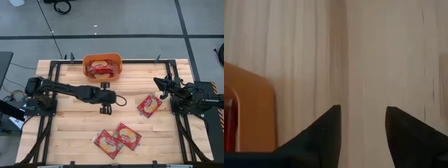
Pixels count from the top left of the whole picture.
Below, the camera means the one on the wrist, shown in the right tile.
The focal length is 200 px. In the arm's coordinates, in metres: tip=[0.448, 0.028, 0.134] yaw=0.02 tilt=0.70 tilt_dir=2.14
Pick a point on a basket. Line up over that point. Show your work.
Basket: pixel (241, 102)
Where the gripper would land: (405, 123)
Offset right in the image ≈ -0.173 m
Offset up in the image ≈ 0.024 m
Image right, in the arm's axes = (cos(yaw), sin(yaw)) = (cos(0.02), sin(0.02)) = (1.000, 0.020)
Image up, in the arm's axes = (-sin(yaw), cos(yaw)) = (-0.020, 1.000)
Move = offset right · image right + offset up · image up = -0.173 · (1.000, 0.020) + 0.024 · (-0.020, 1.000) = (-0.173, 0.021) m
Target = tip + move = (0.448, 0.028) + (-0.173, 0.021) = (0.275, 0.049) m
Length of the move = √((-0.173)² + 0.021²) = 0.174 m
Already lined up (within 0.02 m)? 0.174 ≥ 0.02, so no
